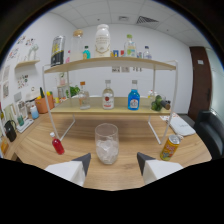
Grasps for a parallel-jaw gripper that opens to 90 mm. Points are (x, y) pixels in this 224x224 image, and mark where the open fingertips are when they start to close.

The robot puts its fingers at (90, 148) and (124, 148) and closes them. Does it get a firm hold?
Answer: No

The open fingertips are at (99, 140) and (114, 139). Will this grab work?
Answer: No

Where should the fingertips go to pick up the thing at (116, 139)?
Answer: [[91, 138], [121, 136]]

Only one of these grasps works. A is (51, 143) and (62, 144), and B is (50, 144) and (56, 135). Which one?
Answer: B

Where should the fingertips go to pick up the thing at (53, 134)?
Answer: [[48, 140], [61, 140]]

